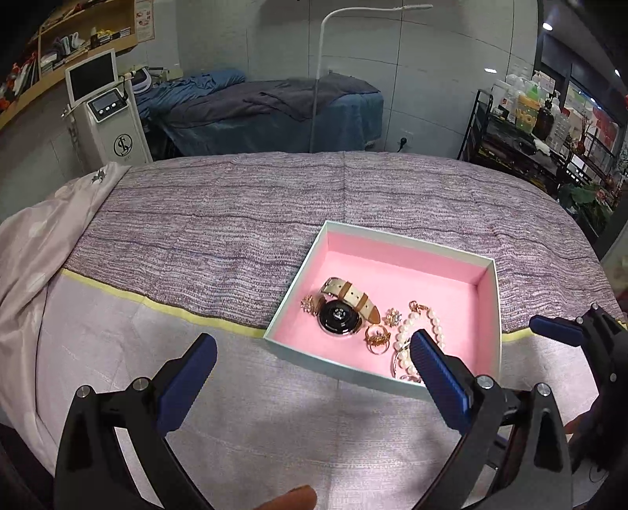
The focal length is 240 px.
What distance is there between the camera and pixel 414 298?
0.817 feet

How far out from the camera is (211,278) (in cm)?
28.3

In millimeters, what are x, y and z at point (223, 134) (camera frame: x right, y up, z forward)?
(-446, 647, 1010)

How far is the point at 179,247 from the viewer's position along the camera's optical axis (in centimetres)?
31.0

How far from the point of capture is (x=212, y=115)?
97.7 cm

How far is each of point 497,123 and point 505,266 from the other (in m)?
0.619

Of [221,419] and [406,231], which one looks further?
[406,231]

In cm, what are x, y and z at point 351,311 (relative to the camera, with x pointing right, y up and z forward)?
(3.8, -4.7, 23.7)

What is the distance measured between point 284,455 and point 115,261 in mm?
366

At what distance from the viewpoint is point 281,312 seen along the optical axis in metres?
0.204

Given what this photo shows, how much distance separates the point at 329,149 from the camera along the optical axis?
89.5 cm

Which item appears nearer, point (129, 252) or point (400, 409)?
point (400, 409)

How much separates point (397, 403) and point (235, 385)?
5.88 inches

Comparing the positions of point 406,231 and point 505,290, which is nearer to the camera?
point 505,290

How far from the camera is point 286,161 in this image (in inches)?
18.54

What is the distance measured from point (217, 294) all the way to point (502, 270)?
14.60 inches

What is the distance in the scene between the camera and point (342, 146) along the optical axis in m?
0.901

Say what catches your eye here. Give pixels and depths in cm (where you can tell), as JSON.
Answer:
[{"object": "tan-strapped watch", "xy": [340, 317], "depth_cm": 23.4}, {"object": "gold ring", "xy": [377, 337]}, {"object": "purple striped bedspread", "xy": [236, 220], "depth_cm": 34.3}, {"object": "white machine", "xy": [110, 118]}, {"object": "open mint box", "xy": [412, 241], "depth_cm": 24.3}, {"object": "pearl bracelet", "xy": [436, 322]}]
